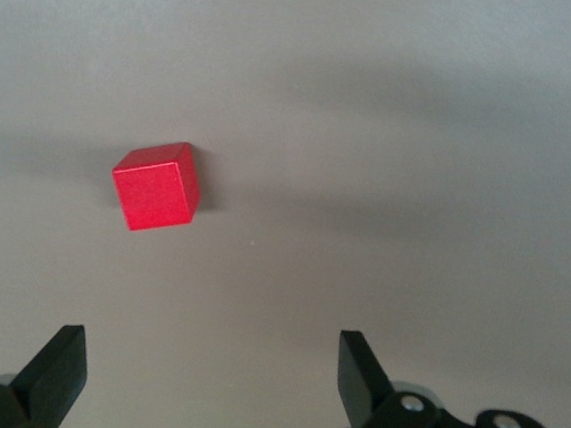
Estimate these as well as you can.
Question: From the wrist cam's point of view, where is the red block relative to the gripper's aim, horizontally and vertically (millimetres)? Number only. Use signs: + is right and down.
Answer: -49, -60

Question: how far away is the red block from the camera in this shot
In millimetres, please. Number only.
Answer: 306

